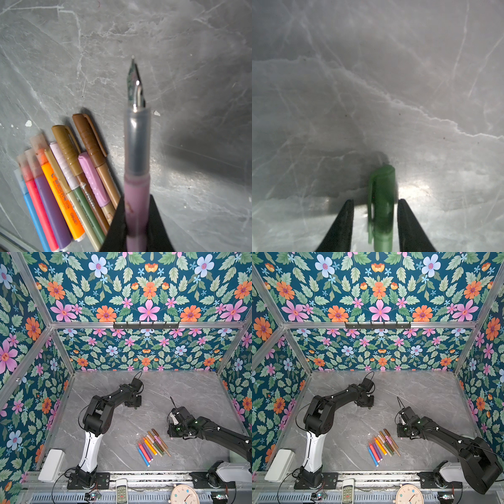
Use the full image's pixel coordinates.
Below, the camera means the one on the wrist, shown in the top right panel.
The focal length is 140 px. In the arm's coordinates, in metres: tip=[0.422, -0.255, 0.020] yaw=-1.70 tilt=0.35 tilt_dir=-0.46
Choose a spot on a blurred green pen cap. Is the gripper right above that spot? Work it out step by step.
Blurred green pen cap: pixel (382, 196)
Going straight down, the gripper lands at: (375, 209)
Error right in the picture ≈ 0.005 m
Error up in the picture ≈ 0.011 m
Picture right, in the arm's axes = (cos(yaw), sin(yaw)) = (cos(-1.70), sin(-1.70)) = (-0.129, -0.992)
Picture up, in the arm's axes = (-sin(yaw), cos(yaw)) = (0.992, -0.129)
Move = error right × picture right + error up × picture up = 0.005 × (-0.129, -0.992) + 0.011 × (0.992, -0.129) = (0.010, -0.006) m
Goal = tip + move = (0.422, -0.255) + (0.010, -0.006) = (0.432, -0.261) m
Length of the move = √(0.010² + (-0.006)²) = 0.012 m
Lined up (within 0.02 m)? 0.012 < 0.02, so yes
